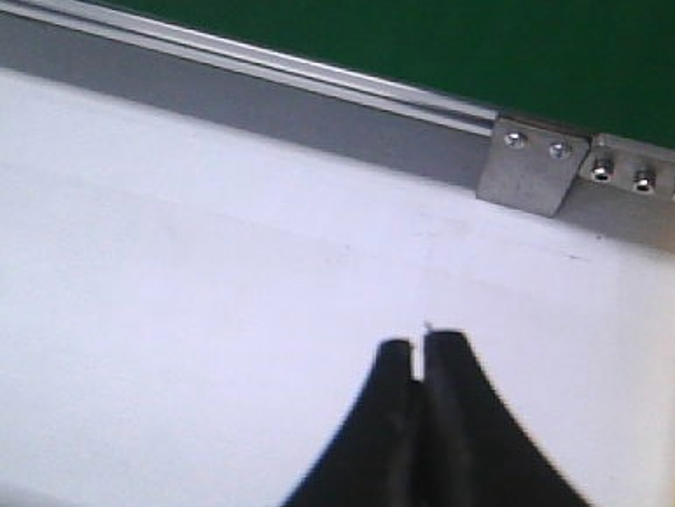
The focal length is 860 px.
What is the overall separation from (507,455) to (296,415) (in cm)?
24.9

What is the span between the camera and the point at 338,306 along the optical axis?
34.0 cm

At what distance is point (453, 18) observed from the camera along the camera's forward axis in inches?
11.80

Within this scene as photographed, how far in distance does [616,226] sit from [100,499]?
21.9 centimetres

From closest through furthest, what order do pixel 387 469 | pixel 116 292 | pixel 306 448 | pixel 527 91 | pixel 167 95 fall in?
pixel 387 469 < pixel 527 91 < pixel 306 448 < pixel 116 292 < pixel 167 95

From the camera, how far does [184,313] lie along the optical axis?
1.121 feet

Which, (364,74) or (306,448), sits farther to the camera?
(306,448)

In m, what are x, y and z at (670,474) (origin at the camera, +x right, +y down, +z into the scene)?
(0.120, 0.080, 0.313)

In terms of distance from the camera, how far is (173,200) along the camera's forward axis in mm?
357

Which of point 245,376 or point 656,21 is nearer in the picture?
point 656,21

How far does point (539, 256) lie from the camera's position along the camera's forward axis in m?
0.34

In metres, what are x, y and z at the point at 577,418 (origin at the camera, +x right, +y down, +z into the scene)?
(0.089, 0.061, 0.322)

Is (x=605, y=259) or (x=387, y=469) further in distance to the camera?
(x=605, y=259)

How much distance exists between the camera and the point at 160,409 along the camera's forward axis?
1.083 ft

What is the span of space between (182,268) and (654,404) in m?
0.19

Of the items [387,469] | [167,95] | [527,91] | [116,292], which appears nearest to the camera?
[387,469]

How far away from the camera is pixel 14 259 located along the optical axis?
1.153ft

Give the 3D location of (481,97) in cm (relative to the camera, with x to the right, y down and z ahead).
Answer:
(4.9, -5.4, 29.0)

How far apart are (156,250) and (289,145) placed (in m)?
0.07

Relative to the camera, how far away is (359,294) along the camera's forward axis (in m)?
0.34

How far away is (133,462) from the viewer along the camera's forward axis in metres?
0.33

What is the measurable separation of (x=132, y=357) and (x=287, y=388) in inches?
2.35

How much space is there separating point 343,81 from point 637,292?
14.4 cm
